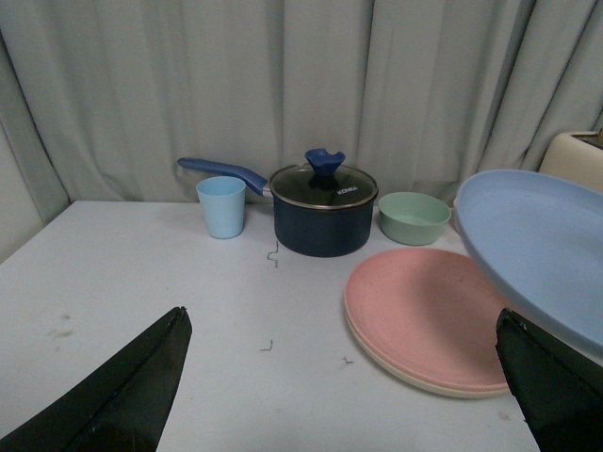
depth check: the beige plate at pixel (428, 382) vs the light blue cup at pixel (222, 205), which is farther the light blue cup
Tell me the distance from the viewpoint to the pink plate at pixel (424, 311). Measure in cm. 46.0 cm
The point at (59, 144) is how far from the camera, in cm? 63.1 cm
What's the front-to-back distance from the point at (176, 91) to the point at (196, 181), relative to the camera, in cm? 9.4 cm
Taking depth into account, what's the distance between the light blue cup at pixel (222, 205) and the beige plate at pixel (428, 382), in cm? 37.3 cm
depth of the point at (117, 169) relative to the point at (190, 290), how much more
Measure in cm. 16.1 cm
